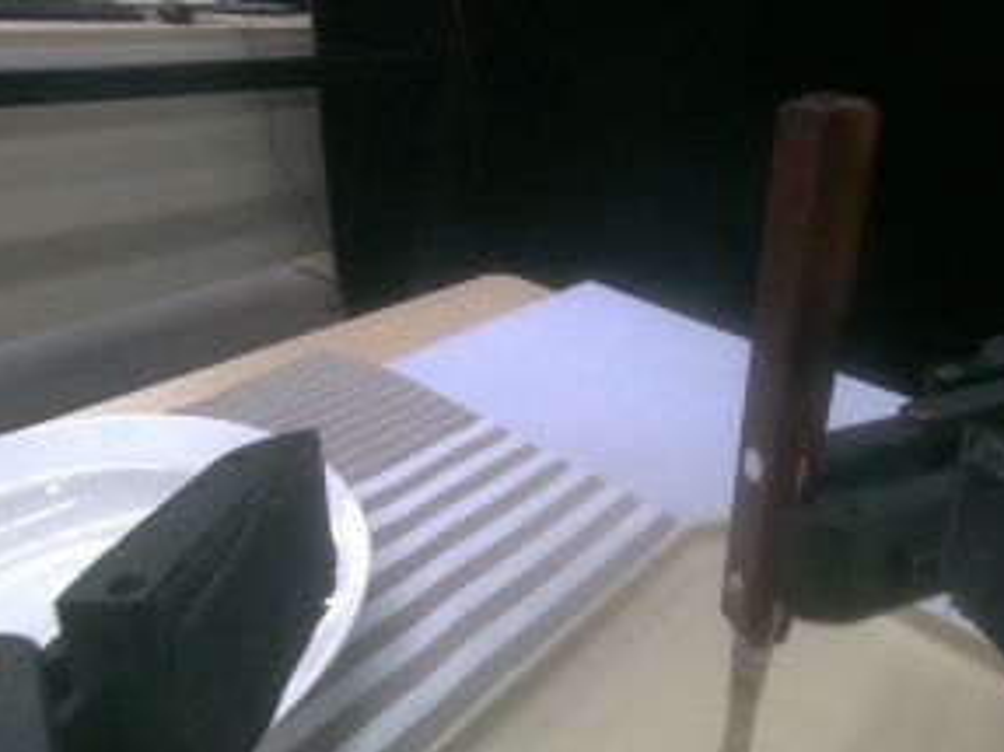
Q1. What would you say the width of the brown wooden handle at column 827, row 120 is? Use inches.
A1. 0.5 inches.

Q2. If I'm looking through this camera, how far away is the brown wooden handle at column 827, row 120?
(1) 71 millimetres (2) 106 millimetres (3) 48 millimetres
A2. 2

